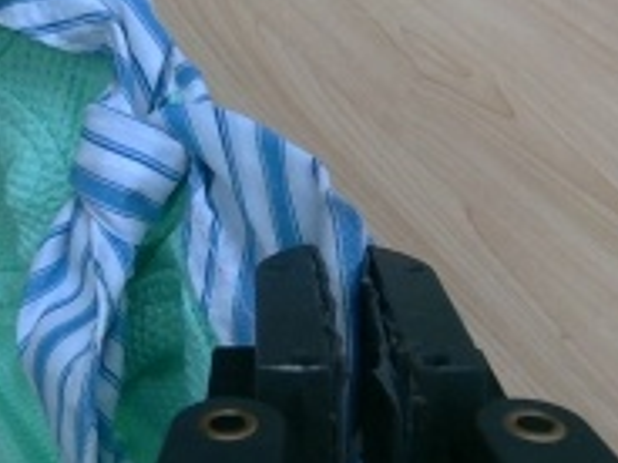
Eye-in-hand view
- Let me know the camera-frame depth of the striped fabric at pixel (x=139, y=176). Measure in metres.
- 0.100 metres
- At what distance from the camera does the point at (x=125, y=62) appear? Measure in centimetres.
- 10.8 centimetres
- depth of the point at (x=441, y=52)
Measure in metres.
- 0.308 metres
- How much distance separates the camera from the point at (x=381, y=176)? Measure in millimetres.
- 273 millimetres
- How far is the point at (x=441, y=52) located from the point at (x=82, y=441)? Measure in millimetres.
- 252 millimetres
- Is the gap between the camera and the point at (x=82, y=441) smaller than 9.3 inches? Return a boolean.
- true
